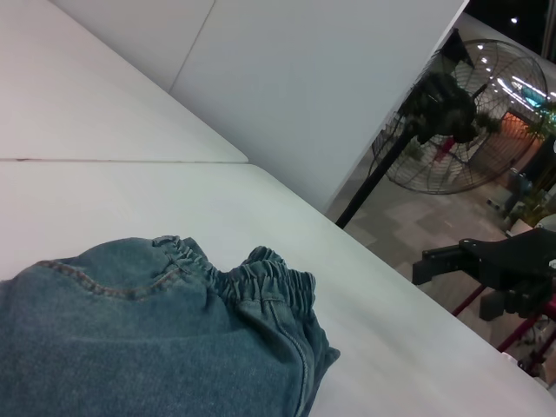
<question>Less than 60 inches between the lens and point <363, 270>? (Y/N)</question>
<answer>Y</answer>
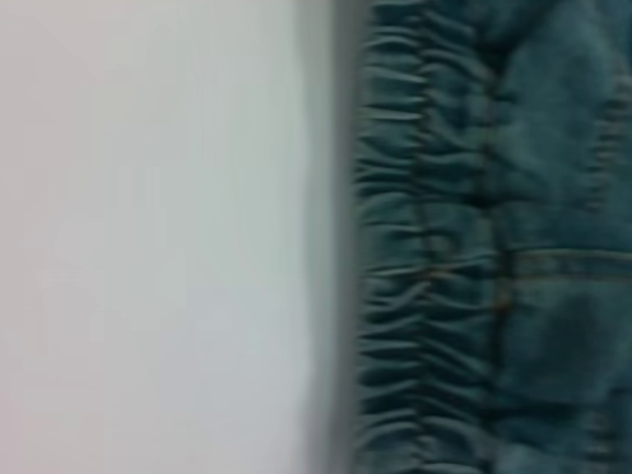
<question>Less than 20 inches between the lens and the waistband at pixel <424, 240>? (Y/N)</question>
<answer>Y</answer>
